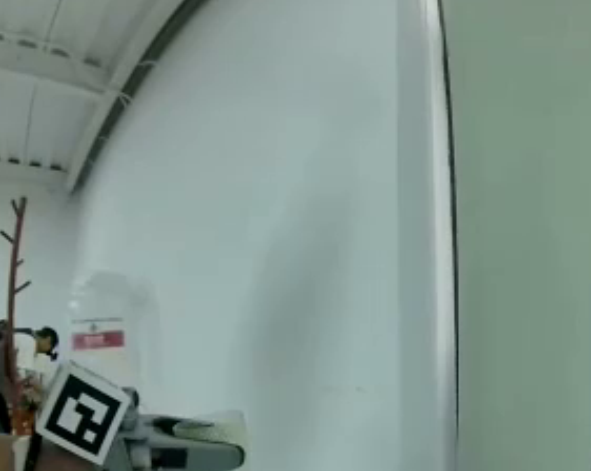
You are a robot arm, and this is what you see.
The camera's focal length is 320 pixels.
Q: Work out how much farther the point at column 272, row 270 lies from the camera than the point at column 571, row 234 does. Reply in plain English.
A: About 405 mm further away.
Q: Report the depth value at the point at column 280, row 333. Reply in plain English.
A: That's 726 mm.
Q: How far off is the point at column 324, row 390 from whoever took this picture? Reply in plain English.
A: About 601 mm from the camera.
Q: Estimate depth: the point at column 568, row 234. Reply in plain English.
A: The depth is 388 mm.
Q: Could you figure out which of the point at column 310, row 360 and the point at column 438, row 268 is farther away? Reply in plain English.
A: I think the point at column 310, row 360.
